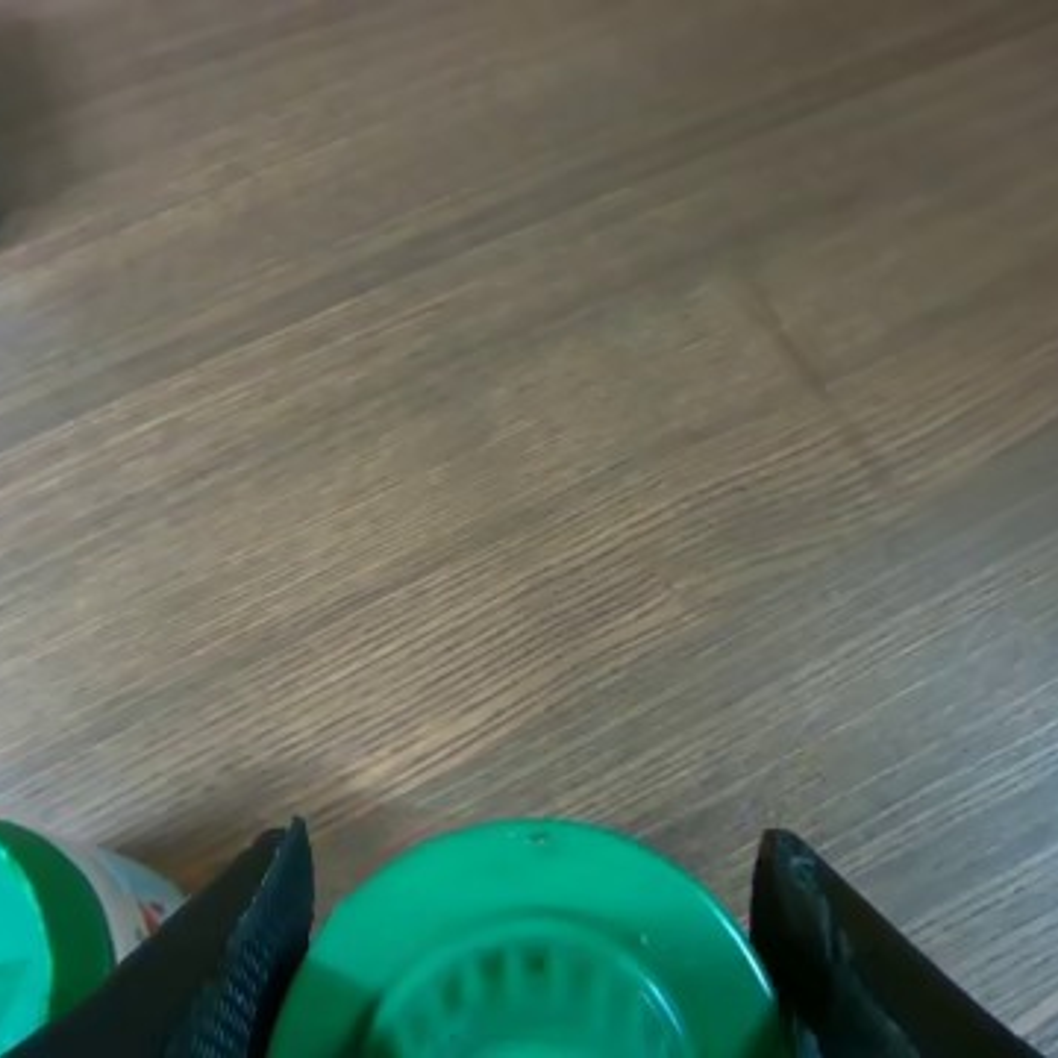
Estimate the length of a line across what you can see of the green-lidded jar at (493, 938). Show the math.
True size ≈ 3.5 cm
Edges: (315, 938), (745, 938)
Size in pixels = 745 - 315 = 430 px
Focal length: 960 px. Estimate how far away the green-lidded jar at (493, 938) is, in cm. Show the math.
Depth = focal length × true size / size in pixels = 960 × 3.5 / 430 = 7.8 cm
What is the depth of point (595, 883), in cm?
7.9
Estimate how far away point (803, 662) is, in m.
0.26
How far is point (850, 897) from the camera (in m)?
0.08
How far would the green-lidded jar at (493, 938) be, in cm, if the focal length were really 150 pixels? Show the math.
Depth = focal length × true size / size in pixels = 150 × 3.5 / 430 = 1.2 cm
